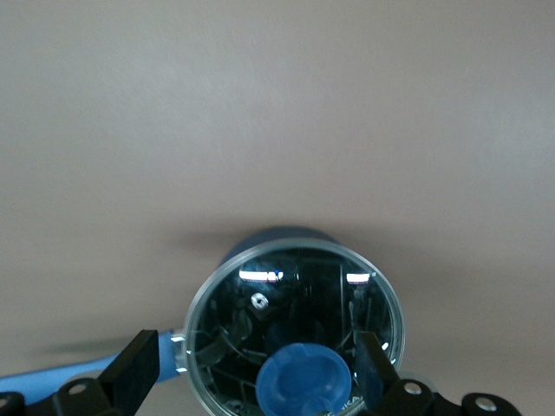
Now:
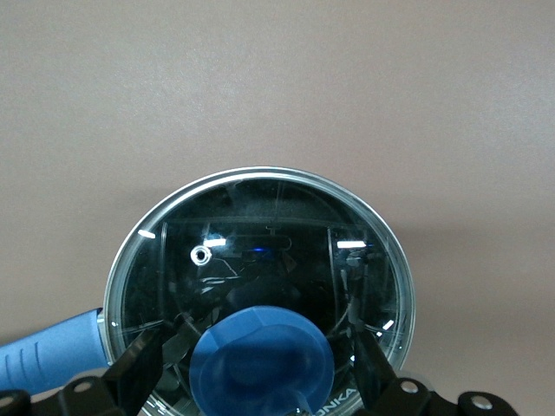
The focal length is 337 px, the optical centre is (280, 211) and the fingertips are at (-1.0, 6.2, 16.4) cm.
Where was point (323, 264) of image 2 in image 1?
[334, 298]
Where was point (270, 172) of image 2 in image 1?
[300, 241]
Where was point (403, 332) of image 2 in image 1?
[396, 350]
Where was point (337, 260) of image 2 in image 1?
[346, 294]
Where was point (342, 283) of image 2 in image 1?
[349, 313]
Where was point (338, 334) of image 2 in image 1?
[344, 351]
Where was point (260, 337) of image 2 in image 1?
[303, 362]
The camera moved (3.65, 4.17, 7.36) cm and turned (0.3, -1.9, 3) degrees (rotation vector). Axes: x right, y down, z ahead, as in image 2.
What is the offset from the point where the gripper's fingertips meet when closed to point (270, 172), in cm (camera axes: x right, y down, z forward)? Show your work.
Match in image 1: (300, 241)
Lens distortion: small
Corrected for the turn = (300, 241) rotated by (-0.3, 1.9, -3) degrees = (313, 241)
Parallax in y = 241 − 172 = 69 px
Pixels from centre = 241 − 211 = 30 px
Depth = (focal length × move down − pixels from centre × move ahead) ÷ parallax = (337 × 4.17 − 30 × 7.36) ÷ 69 = (1405.29 − 220.8) ÷ 69 = 1184.49 ÷ 69 = 17.2 cm
Right of the camera = (x − centre x) × depth ÷ focal length = (270 − 280) × 17.2 ÷ 337 = -0.5 cm
Down from the camera = (y − centre y) × depth ÷ focal length = (172 − 211) × 17.2 ÷ 337 = -2.0 cm
From the fingertips = (right, down, depth) − fingertips = (-0.5, -2.0, 17.2) − (-1.0, 6.2, 16.4) = (0.5, -8.2, 0.8) cm
Between the fingers? no
